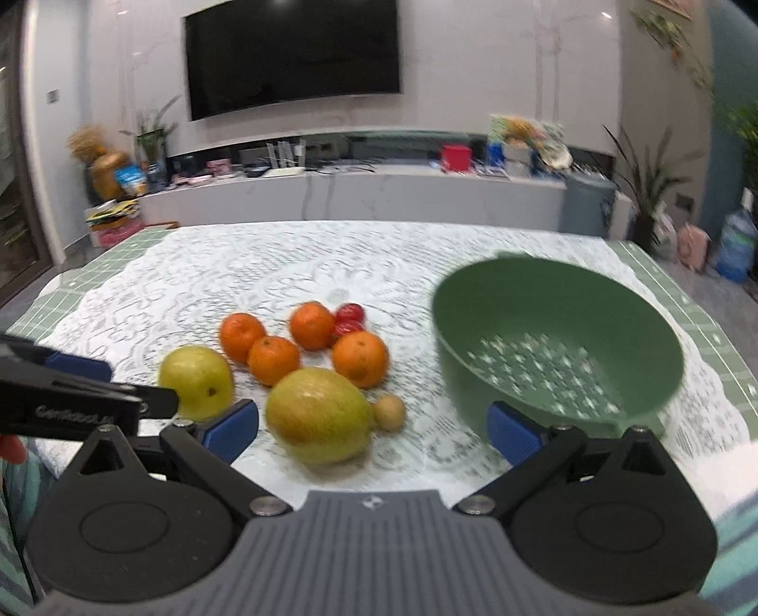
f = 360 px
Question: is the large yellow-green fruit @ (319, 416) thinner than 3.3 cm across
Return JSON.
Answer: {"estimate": false}

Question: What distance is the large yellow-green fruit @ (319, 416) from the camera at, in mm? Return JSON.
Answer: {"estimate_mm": 200}

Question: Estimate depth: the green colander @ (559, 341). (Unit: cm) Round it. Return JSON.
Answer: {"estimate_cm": 31}

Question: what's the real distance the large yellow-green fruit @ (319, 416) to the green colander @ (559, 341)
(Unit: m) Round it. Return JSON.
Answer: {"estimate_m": 0.24}

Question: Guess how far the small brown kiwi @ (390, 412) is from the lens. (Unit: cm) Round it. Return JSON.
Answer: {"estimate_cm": 24}

